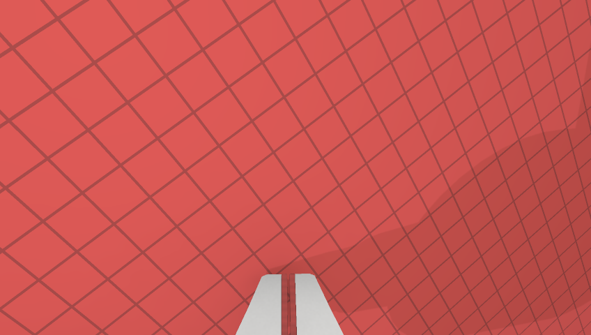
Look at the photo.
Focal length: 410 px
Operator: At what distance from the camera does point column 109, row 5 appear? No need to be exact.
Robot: 3 in.
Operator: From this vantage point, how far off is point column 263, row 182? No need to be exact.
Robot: It's 4 in away.
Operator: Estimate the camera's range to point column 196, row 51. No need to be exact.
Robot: Approximately 4 in.
